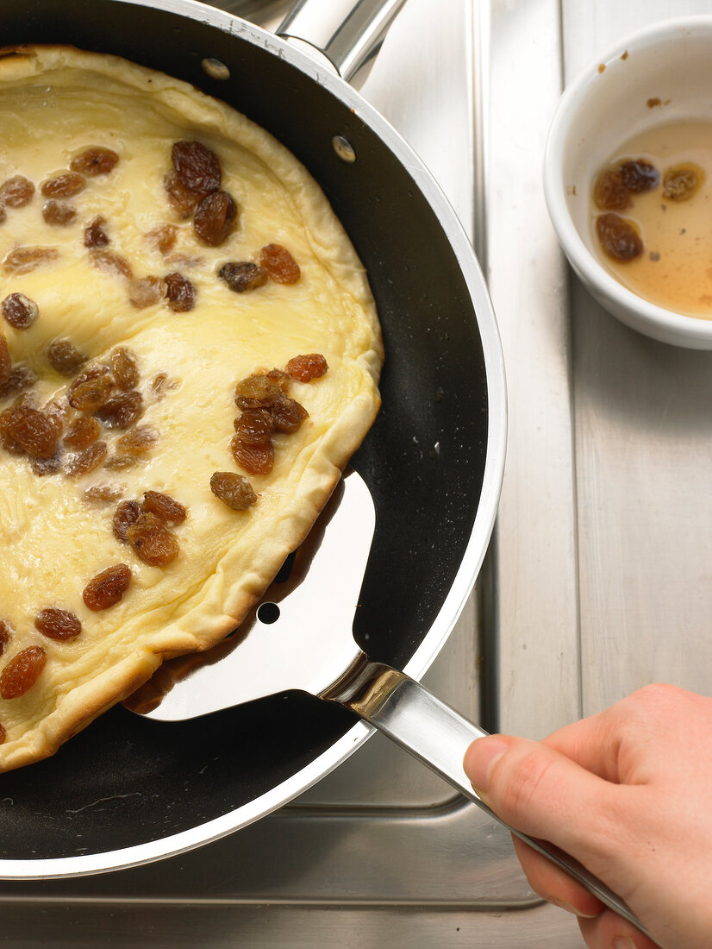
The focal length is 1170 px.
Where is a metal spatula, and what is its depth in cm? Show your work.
Position in the image: (334, 664)
Opposite edges: (259, 607), (646, 933)
Apparent span = √((646 - 259)² + (933 - 607)²) = 506 px
Real span ≈ 20.0 cm
Depth = focal length · real span / apparent span = 1170 · 20.0 / 506 = 46.2 cm
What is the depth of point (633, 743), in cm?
37.8
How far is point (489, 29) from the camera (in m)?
0.579
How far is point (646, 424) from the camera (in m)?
0.541
